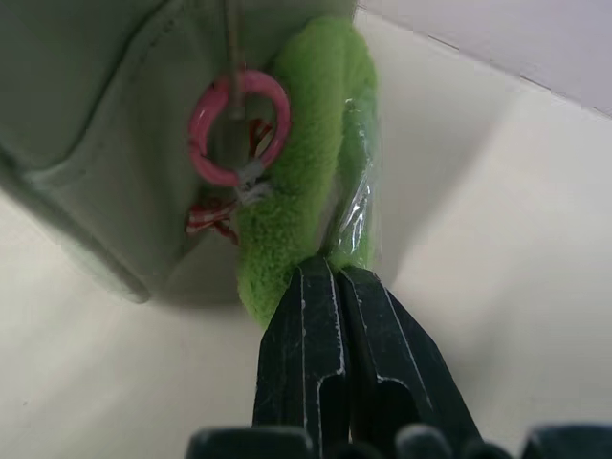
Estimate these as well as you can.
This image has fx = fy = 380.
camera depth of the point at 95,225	71 millimeters.
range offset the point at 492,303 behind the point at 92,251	61 millimeters.
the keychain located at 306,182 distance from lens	91 millimeters.
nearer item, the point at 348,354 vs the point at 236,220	The point at 348,354.
